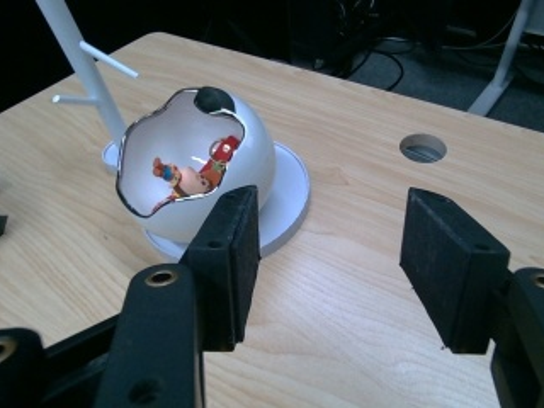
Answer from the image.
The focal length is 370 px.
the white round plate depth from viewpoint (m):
0.344
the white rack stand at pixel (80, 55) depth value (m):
0.336
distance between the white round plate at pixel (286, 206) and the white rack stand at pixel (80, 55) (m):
0.234
